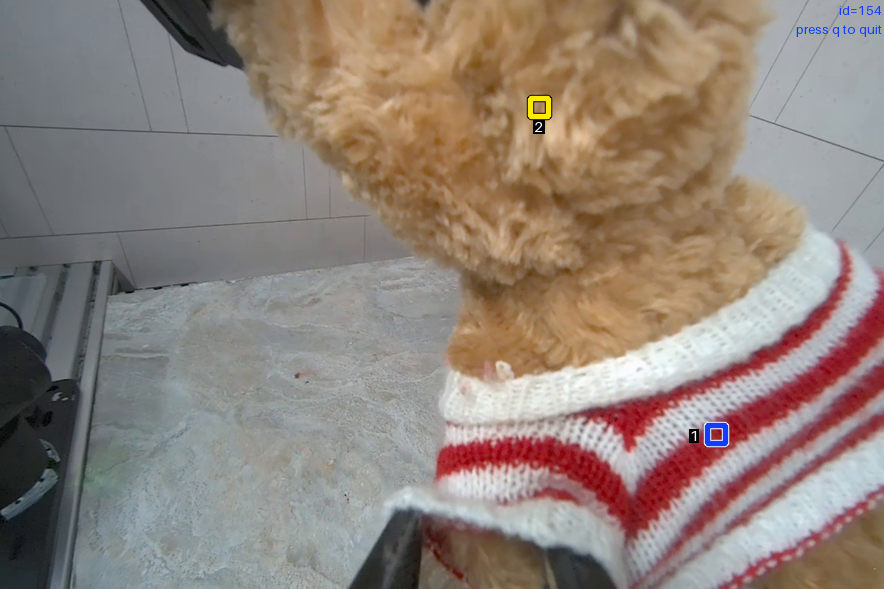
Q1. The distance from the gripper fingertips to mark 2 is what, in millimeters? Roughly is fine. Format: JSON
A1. {"result_mm": 88}

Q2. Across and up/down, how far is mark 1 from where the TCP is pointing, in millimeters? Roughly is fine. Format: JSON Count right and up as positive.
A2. {"right_mm": 58, "up_mm": 21}

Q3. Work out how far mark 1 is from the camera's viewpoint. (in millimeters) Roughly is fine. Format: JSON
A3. {"result_mm": 89}

